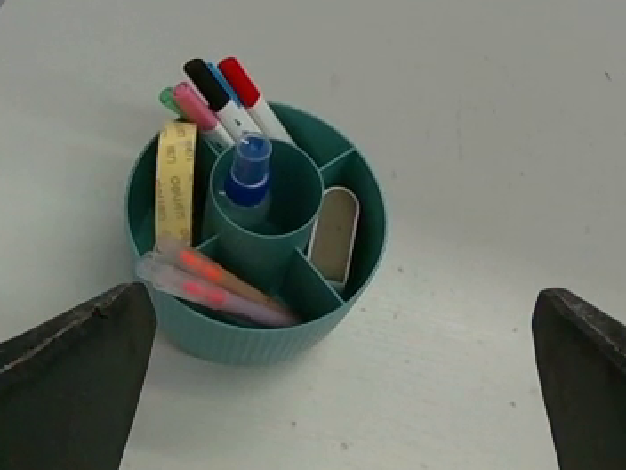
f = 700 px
depth from camera for the spot at (63, 262)
I need it in mm. Answer in JSON. -> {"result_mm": 463}
depth from camera for the spot at (256, 287)
I need it in mm. Answer in JSON. -> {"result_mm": 410}
depth from camera for the spot at (479, 64)
I need it in mm. Answer in JSON. -> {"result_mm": 613}
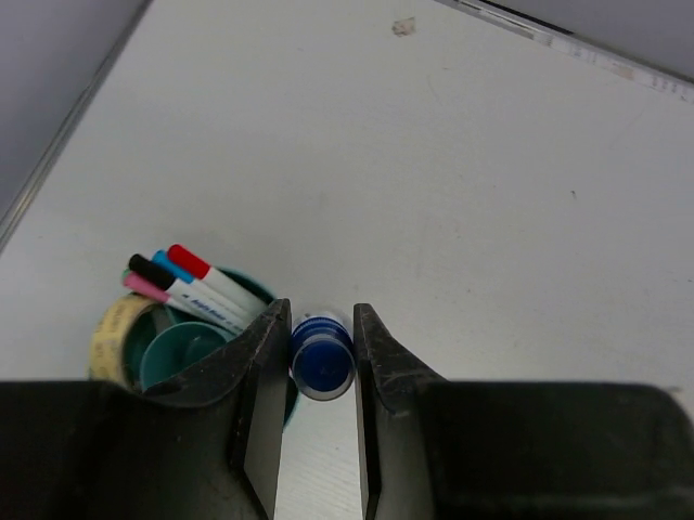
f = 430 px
depth from camera for the spot at (318, 364)
I need it in mm. Answer in JSON. -> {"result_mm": 121}
depth from camera for the spot at (94, 313)
I need it in mm. Answer in JSON. -> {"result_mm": 392}
depth from camera for the spot at (190, 317)
I need it in mm. Answer in JSON. -> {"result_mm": 324}
